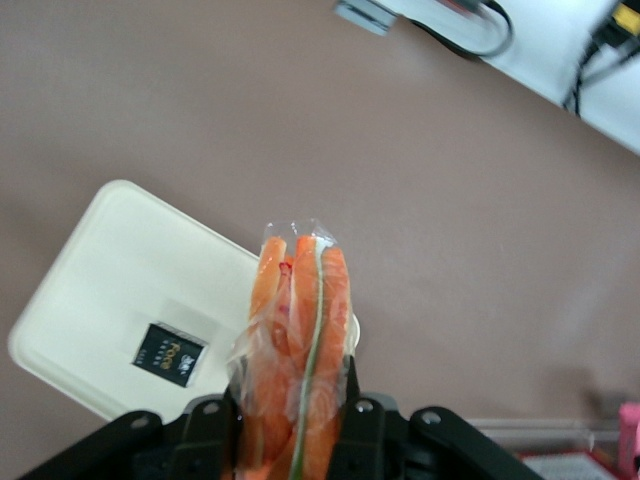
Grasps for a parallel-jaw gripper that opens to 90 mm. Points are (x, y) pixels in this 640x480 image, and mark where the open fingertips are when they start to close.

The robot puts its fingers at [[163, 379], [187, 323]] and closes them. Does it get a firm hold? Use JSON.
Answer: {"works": true}

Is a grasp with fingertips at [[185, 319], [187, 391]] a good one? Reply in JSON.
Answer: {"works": true}

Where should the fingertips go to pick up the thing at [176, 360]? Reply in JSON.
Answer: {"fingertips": [[158, 381], [195, 323]]}

